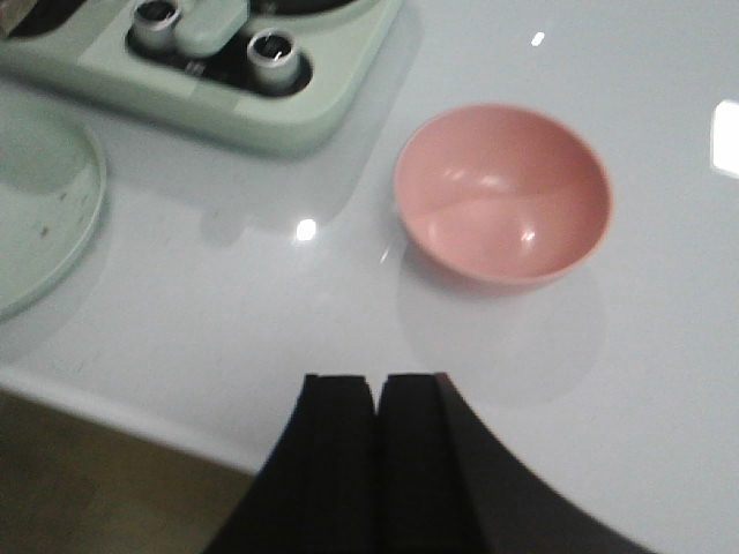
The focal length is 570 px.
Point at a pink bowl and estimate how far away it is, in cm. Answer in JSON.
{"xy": [504, 195], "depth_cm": 40.6}
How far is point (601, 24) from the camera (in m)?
0.532
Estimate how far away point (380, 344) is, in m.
0.360
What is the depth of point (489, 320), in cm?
37.3
